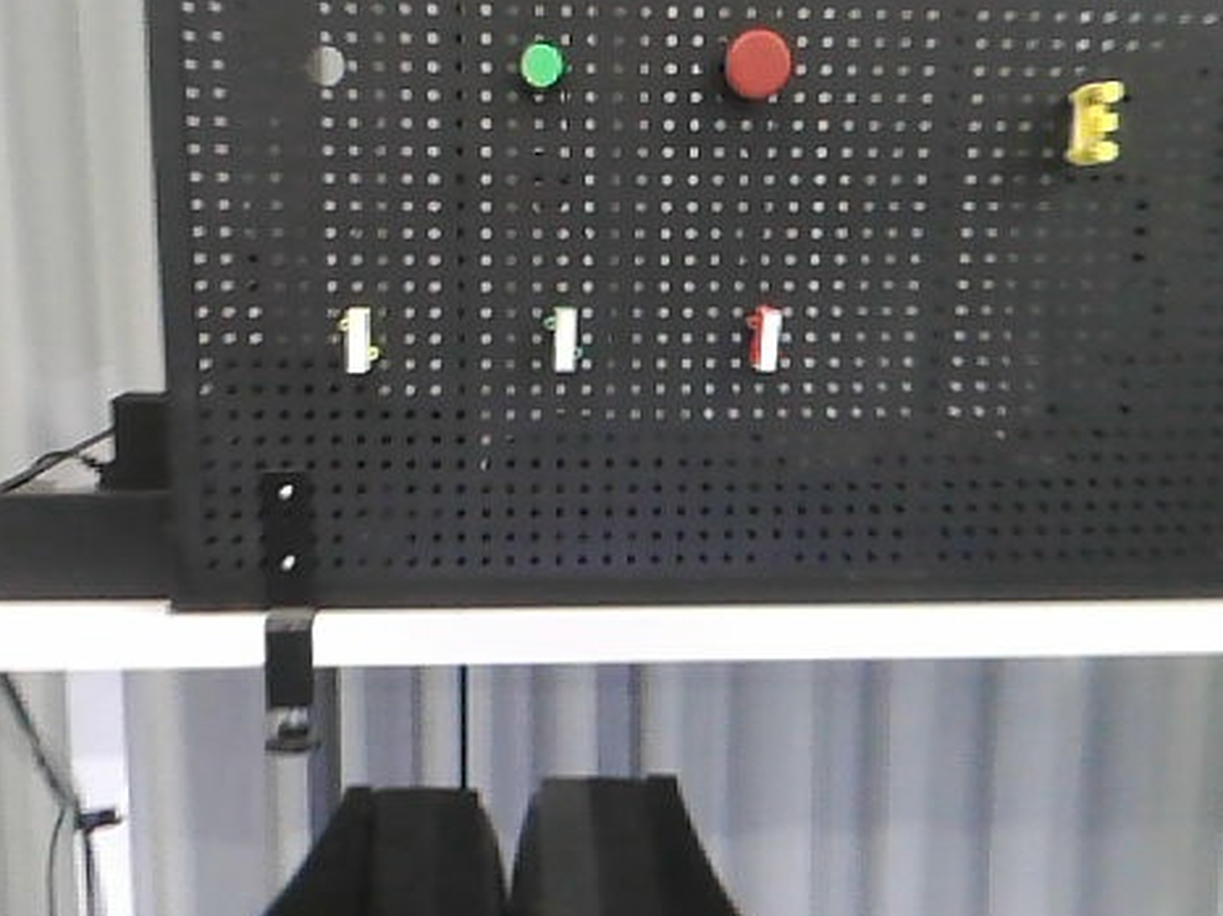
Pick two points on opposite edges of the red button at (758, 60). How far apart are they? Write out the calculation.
Physical span ≈ 3.9 cm
Edges: (758, 30), (758, 101)
Span in pixels = 101 - 30 = 71 px
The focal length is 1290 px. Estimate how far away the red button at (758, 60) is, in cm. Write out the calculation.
Distance = focal length * physical span / span in pixels = 1290 * 3.9 / 71 = 70.9 cm
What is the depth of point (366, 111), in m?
0.771
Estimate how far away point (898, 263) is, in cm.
81.3
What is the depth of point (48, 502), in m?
0.833
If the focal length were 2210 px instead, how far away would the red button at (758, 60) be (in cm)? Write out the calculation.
Distance = focal length * physical span / span in pixels = 2210 * 3.9 / 71 = 121.4 cm
